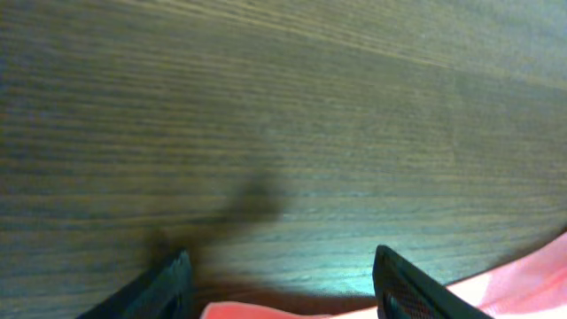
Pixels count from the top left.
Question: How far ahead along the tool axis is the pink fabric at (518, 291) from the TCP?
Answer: about 4.6 centimeters

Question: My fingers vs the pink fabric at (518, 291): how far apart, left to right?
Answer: right 13.8 centimeters

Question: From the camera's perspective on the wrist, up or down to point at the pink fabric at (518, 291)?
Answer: down

